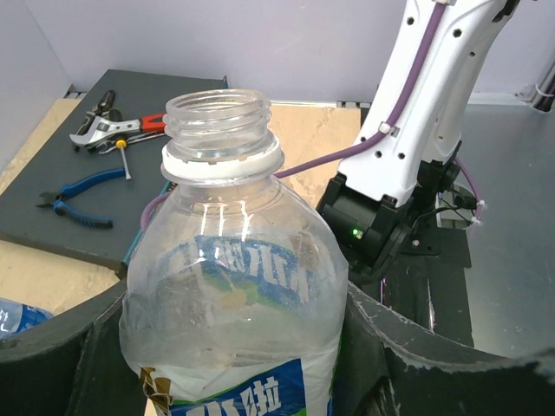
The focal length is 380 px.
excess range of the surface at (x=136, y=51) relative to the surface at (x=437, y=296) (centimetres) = 28
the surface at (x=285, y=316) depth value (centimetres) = 9
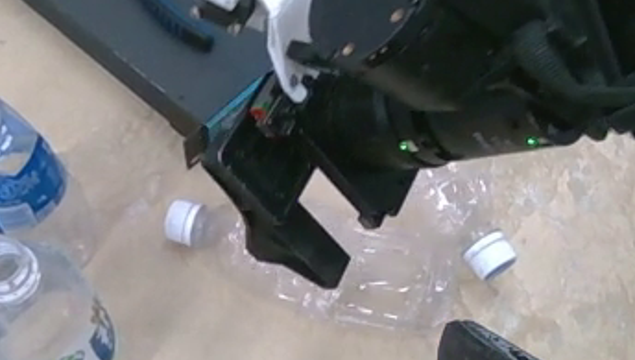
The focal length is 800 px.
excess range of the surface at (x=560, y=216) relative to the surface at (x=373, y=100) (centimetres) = 25
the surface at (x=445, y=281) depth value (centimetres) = 58
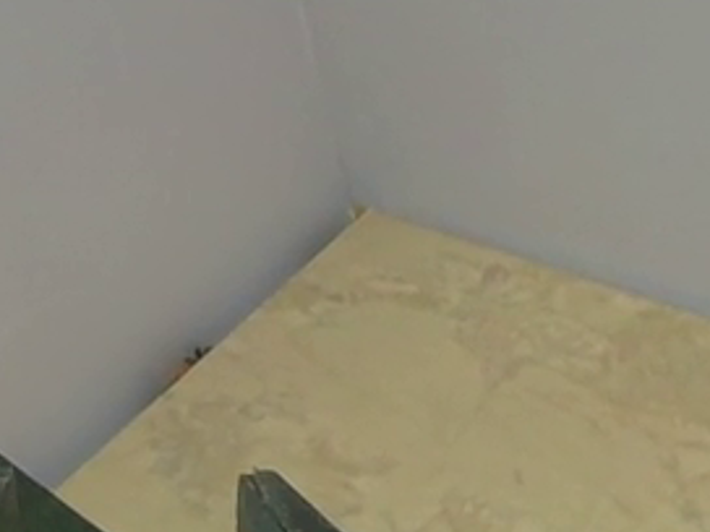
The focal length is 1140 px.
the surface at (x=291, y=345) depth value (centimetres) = 93
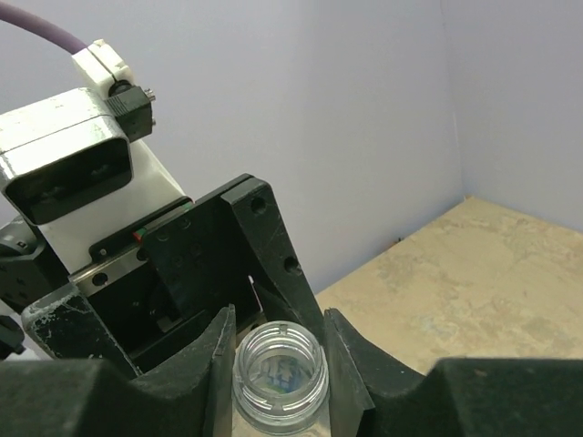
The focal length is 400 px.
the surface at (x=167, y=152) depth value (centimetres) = 65
